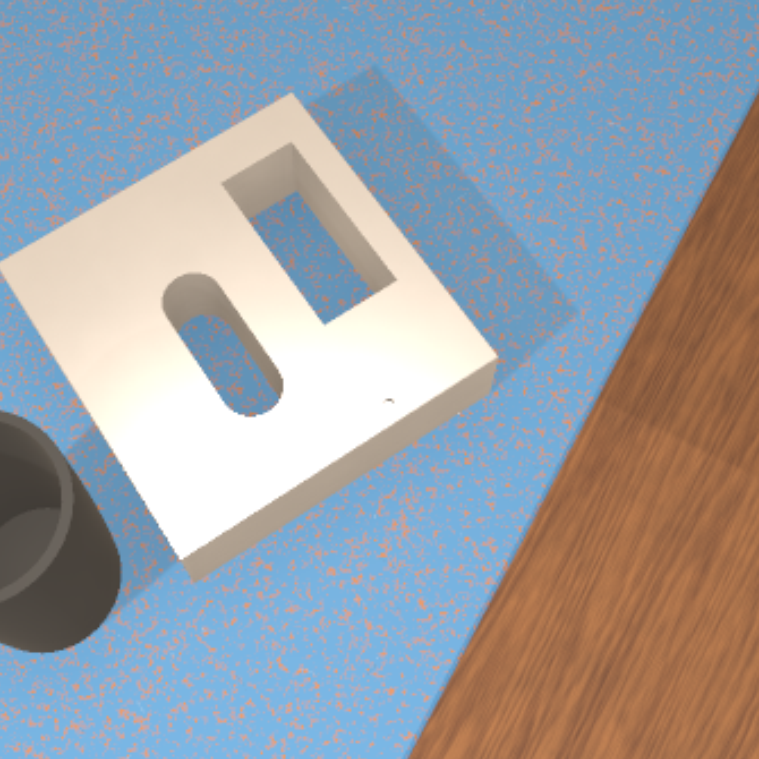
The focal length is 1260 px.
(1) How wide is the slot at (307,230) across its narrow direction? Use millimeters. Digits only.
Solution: 44
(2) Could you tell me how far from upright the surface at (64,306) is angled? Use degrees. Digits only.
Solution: 90
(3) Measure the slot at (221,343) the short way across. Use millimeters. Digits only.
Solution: 31
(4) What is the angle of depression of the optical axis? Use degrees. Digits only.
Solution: 69
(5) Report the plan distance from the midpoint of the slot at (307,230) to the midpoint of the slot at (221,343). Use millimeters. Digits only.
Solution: 75
